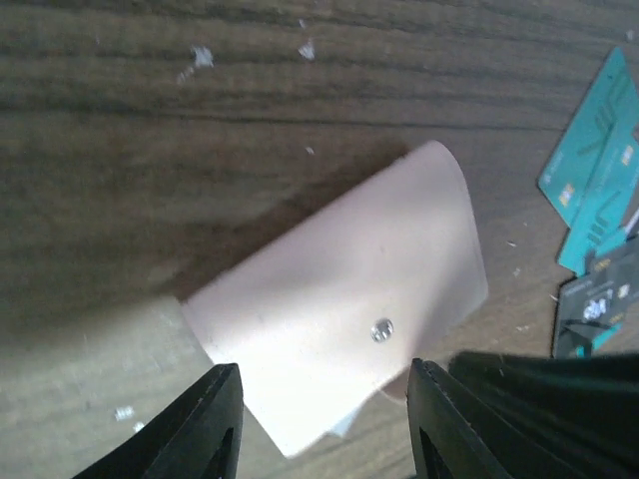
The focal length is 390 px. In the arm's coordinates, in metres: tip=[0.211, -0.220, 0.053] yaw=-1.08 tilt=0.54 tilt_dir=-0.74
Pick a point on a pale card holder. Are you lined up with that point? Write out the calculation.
Pale card holder: at (391, 251)
Spot straight below the gripper: (276, 332)
Gap right in the picture ≈ 0.042 m
Gap up in the picture ≈ 0.019 m
Picture right, in the arm's axes = (cos(yaw), sin(yaw)) = (cos(-1.08), sin(-1.08)) = (0.471, -0.882)
Picture up, in the arm's axes = (-sin(yaw), cos(yaw)) = (0.882, 0.471)
Move = gap right × picture right + gap up × picture up = 0.042 × (0.471, -0.882) + 0.019 × (0.882, 0.471) = (0.037, -0.028) m
New position = tip + move = (0.211, -0.220) + (0.037, -0.028) = (0.248, -0.248) m
Length of the move = √(0.037² + (-0.028)²) = 0.046 m
Lined up (within 0.02 m)? 0.046 ≥ 0.02, so no
